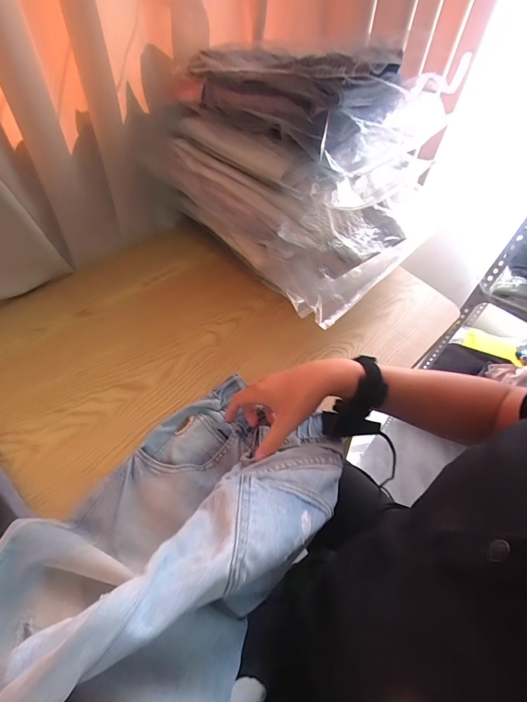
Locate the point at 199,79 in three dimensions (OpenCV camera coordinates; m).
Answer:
(-0.107, -0.455, 0.577)

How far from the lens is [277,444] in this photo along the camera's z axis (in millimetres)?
409

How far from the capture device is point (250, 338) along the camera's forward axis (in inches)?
24.02

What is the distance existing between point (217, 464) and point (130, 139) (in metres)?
0.565

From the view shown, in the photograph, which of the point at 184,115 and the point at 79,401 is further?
the point at 184,115

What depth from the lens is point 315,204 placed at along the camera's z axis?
1.743 feet

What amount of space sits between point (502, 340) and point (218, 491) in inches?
56.48

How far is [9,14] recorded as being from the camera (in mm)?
417

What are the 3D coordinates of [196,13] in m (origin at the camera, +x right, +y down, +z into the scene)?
(-0.110, -0.553, 0.563)

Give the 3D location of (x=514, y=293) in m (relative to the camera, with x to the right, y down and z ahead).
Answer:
(0.642, -0.147, 0.879)

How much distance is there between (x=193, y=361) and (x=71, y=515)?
0.867 ft

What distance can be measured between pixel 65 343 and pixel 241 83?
504mm

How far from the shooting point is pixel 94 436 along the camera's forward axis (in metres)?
0.480

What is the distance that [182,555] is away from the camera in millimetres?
250

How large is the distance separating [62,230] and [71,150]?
14.4 centimetres

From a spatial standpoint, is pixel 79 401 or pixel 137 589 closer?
pixel 137 589

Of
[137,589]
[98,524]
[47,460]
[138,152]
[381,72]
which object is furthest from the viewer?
[138,152]

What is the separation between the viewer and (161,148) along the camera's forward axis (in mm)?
642

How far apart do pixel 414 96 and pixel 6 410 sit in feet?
2.475

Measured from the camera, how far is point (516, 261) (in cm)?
89.7

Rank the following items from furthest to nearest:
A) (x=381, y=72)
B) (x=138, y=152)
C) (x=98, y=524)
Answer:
(x=138, y=152), (x=381, y=72), (x=98, y=524)

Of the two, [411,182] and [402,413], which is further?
[411,182]

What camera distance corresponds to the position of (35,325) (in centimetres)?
60.9
